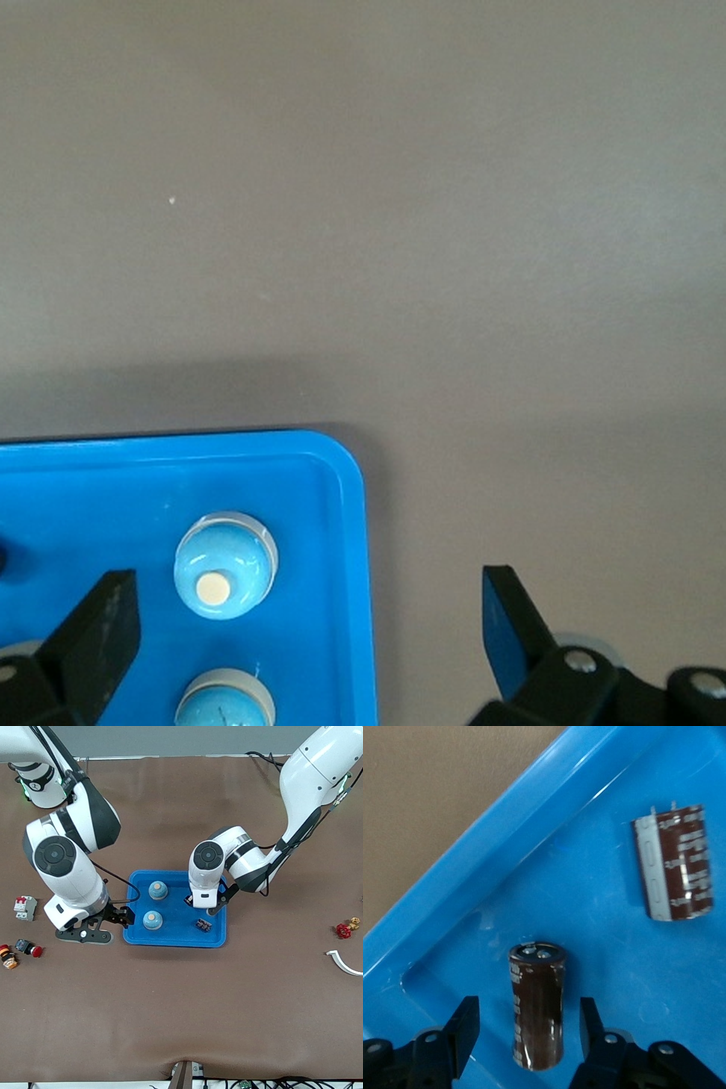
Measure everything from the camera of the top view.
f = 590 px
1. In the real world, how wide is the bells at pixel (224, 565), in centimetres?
Around 6.2 cm across.
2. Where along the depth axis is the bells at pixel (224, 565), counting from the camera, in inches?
Looks like 13.6 in.
